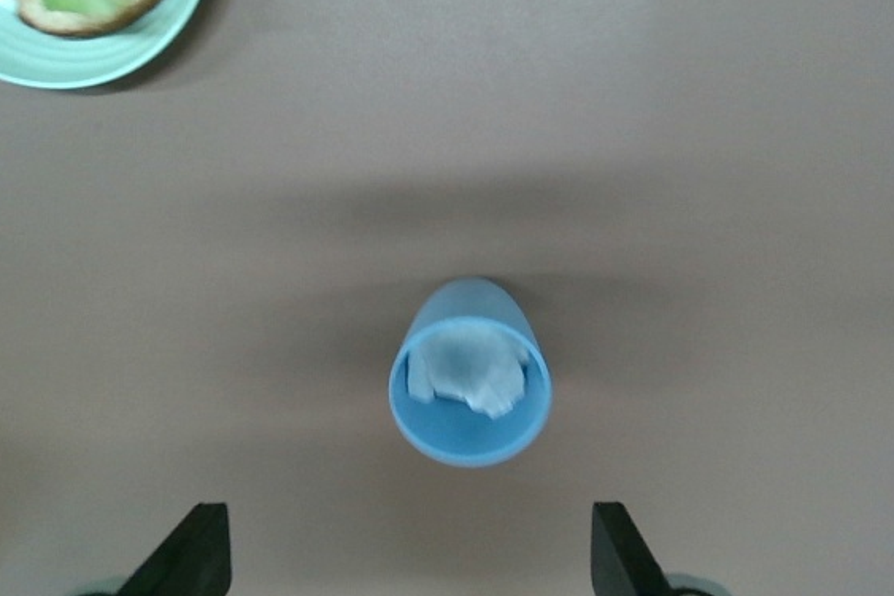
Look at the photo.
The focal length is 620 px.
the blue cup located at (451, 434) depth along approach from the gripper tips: 6.4 inches
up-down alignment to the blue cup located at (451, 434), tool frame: down: 1.3 inches
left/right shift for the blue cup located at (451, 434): right: 0.4 inches
